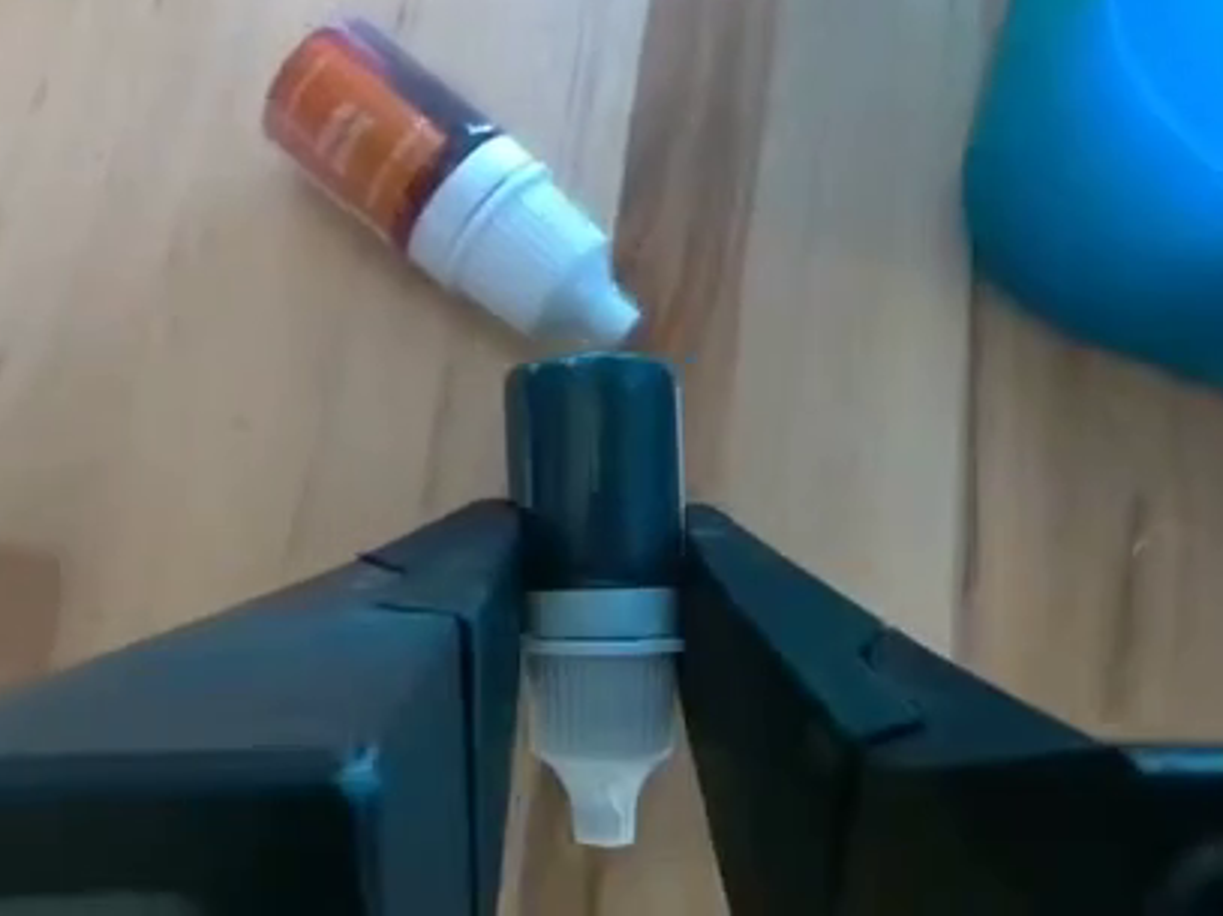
From this view, does the bottle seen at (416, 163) appear wider than 0.007 m?
A: Yes
B: No
A
Which lateral direction should the bottle be displaced in so that it is horizontally centred in the frame, the camera remaining stationary?
A: right
B: left
A
